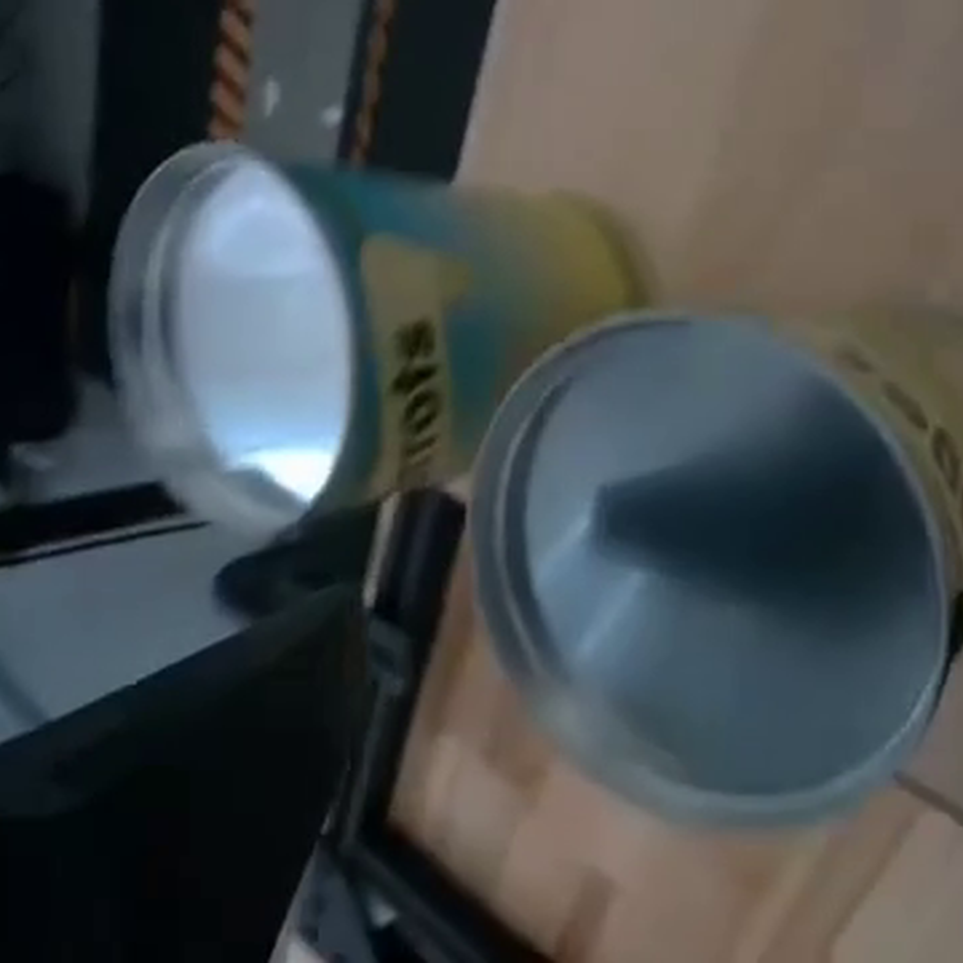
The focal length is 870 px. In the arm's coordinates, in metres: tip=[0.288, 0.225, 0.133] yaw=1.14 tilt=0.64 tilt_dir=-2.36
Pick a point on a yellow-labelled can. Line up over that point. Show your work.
Yellow-labelled can: pixel (718, 557)
Where the gripper would land: (695, 642)
Gap right in the picture ≈ 0.004 m
Gap up in the picture ≈ 0.012 m
Picture right, in the arm's axes = (cos(yaw), sin(yaw)) = (cos(1.14), sin(1.14)) = (0.418, 0.909)
Picture up, in the arm's axes = (-sin(yaw), cos(yaw)) = (-0.909, 0.418)
Move = gap right × picture right + gap up × picture up = 0.004 × (0.418, 0.909) + 0.012 × (-0.909, 0.418) = (-0.009, 0.009) m
New position = tip + move = (0.288, 0.225) + (-0.009, 0.009) = (0.279, 0.234) m
Distance to move = √((-0.009)² + 0.009²) = 0.013 m
Lined up to begin with (within 0.02 m)? 0.013 < 0.02, so yes
